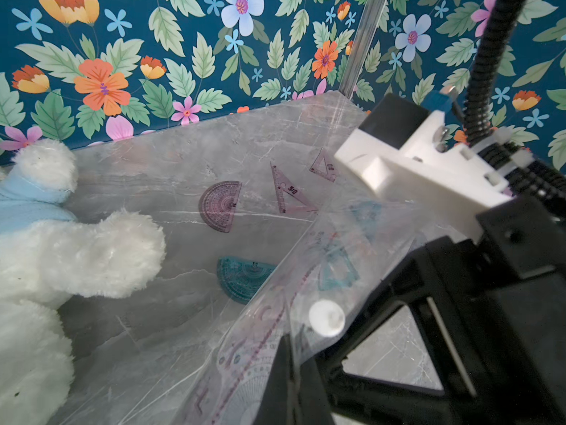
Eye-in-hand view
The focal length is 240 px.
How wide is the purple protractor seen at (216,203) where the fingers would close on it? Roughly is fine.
Around 0.06 m, I'd say.

